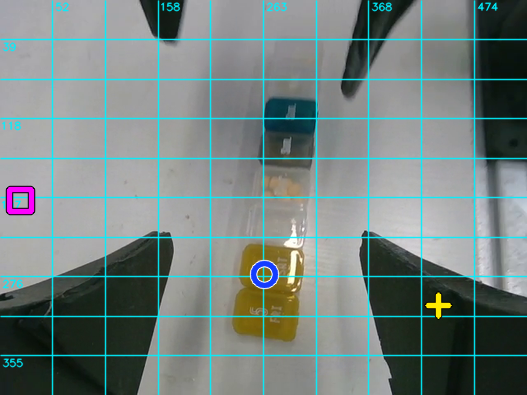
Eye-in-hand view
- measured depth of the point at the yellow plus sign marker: 3 in
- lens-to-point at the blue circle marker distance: 8 in
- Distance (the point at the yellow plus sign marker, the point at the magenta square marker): 12 in
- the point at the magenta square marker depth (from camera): 11 in
